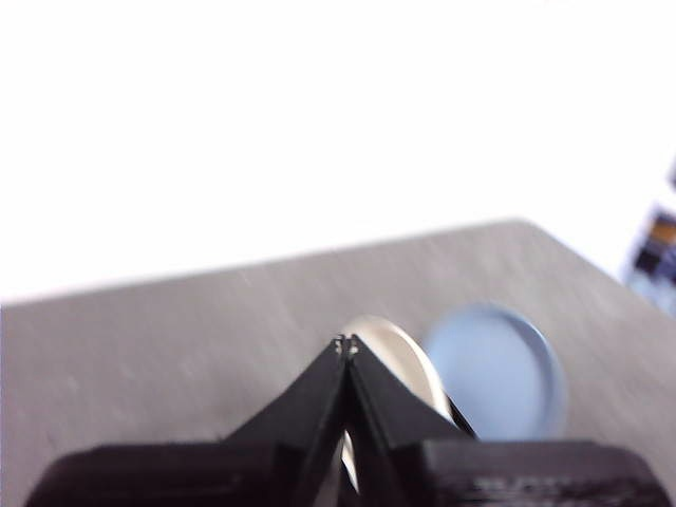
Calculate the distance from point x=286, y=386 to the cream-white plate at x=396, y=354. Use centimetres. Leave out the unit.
22.7
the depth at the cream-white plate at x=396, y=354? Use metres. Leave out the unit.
0.524
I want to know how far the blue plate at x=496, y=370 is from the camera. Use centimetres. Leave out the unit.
60.9
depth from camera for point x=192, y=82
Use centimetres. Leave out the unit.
69.6
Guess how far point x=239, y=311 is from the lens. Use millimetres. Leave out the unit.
798
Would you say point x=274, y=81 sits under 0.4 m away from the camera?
No.
